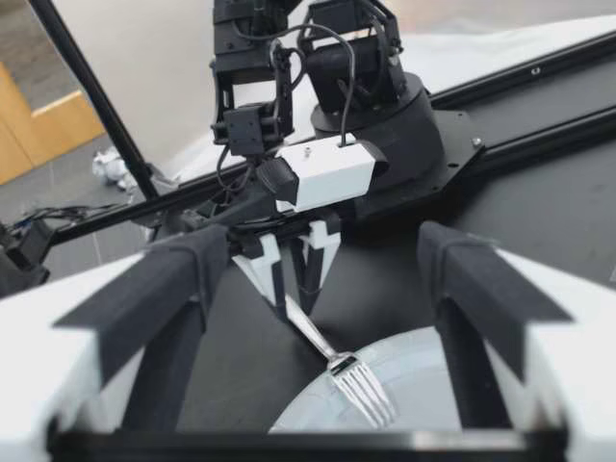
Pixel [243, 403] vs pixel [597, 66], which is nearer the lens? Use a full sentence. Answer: The nearer to the camera, of pixel [243, 403] and pixel [597, 66], is pixel [243, 403].
